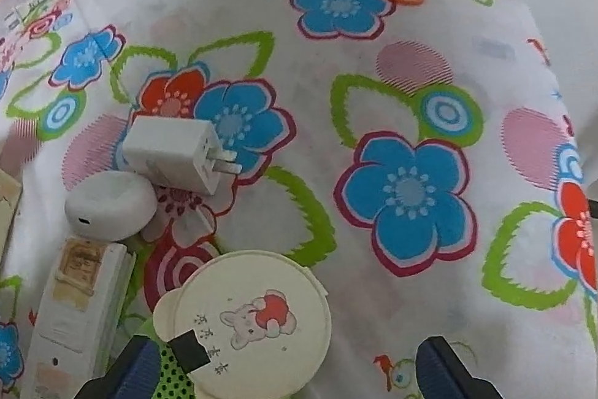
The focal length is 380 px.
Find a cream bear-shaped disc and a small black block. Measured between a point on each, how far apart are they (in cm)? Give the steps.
Cream bear-shaped disc: at (253, 318), depth: about 16.8 cm
Small black block: at (188, 348), depth: about 16.1 cm
Gap across the image: about 3.2 cm
Depth gap = 16.8 - 16.1 = 0.7 cm
Total distance = sqrt(gap across the image^2 + depth gap^2) = sqrt(3.2^2 + 0.7^2) = 3.3 cm
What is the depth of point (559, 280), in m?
0.172
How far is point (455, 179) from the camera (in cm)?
19.8
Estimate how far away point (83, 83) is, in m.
0.257
